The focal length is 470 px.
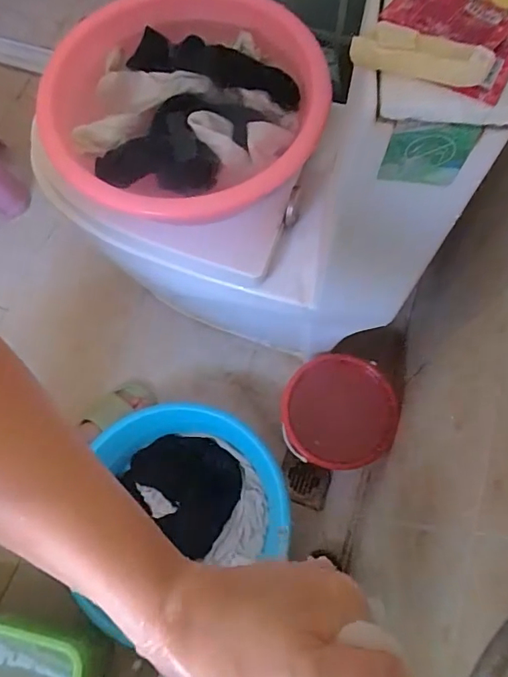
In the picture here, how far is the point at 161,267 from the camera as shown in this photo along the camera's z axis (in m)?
0.776

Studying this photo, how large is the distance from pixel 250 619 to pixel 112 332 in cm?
107.7

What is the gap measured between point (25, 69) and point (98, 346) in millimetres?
1099

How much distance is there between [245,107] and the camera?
66.9 centimetres

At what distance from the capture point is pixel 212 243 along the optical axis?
0.708m

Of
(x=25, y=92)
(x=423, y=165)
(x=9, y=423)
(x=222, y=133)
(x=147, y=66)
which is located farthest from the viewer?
(x=25, y=92)

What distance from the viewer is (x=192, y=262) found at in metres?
0.720

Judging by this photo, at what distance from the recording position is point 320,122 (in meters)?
0.584

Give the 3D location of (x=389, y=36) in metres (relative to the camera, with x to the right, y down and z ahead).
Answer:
(0.097, -0.215, 0.336)

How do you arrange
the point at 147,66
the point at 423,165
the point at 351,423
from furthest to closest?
the point at 351,423 > the point at 147,66 > the point at 423,165

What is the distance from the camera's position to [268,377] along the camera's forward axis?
107.1cm

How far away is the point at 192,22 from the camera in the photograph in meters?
0.713

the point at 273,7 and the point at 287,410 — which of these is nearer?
the point at 273,7

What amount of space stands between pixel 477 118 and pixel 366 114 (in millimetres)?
80

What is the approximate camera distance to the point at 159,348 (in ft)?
3.889

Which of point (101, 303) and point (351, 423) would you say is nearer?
point (351, 423)

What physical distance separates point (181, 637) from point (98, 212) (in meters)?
0.655

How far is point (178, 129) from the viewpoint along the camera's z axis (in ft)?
2.125

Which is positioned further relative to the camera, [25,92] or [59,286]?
[25,92]

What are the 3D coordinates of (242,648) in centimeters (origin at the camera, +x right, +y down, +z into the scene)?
(-0.4, 12.0, 18.3)

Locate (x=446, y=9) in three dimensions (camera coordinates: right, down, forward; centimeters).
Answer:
(14.6, -25.0, 35.7)

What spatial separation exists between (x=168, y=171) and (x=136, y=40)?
224 millimetres

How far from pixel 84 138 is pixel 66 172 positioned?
0.304 feet
